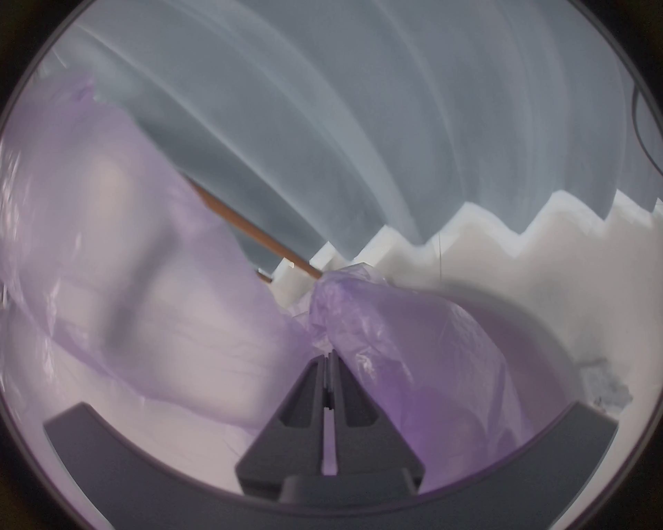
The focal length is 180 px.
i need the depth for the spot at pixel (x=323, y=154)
I'd say 11.4 in.
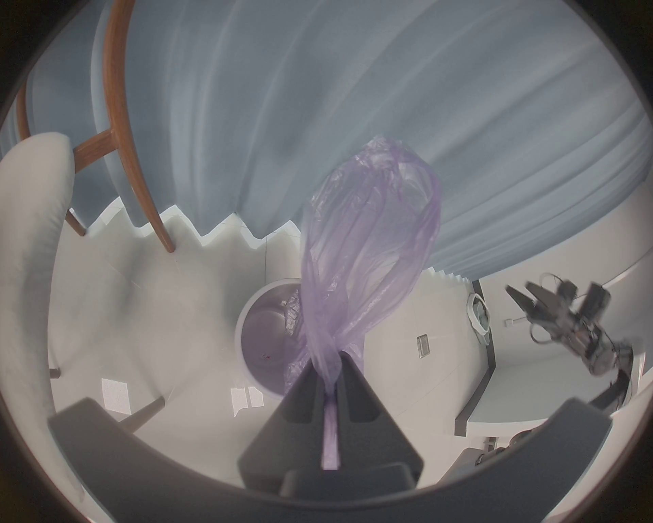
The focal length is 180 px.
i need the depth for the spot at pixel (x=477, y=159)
I'd say 12.7 in.
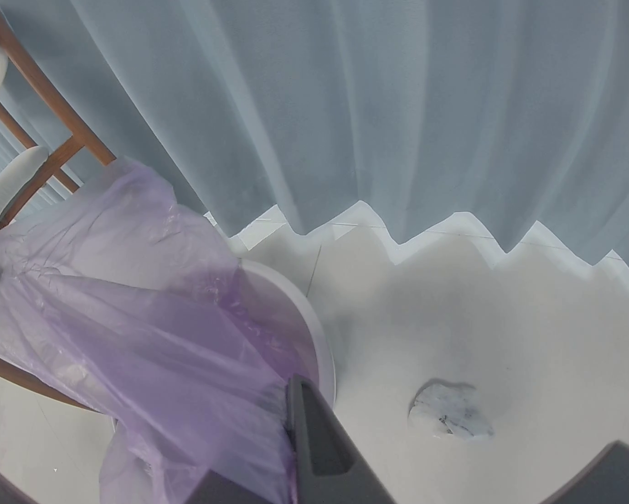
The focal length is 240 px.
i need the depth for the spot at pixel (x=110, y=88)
I'd say 10.8 in.
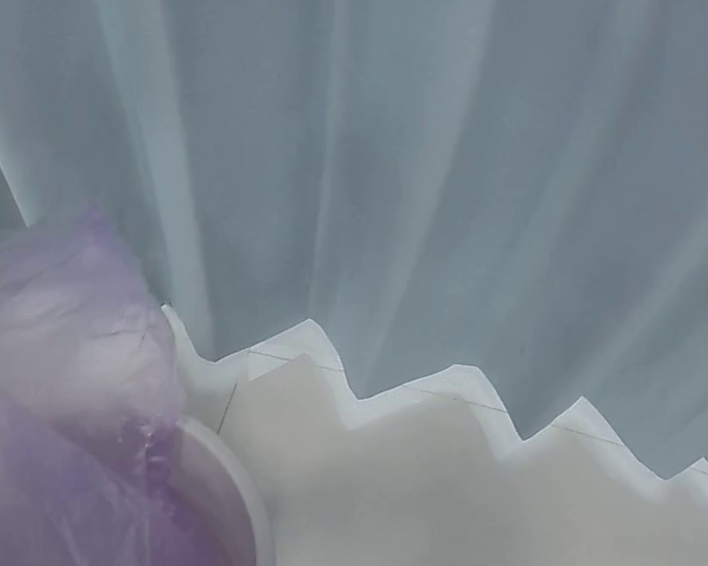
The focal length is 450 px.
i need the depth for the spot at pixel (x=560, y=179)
I'd say 15.2 in.
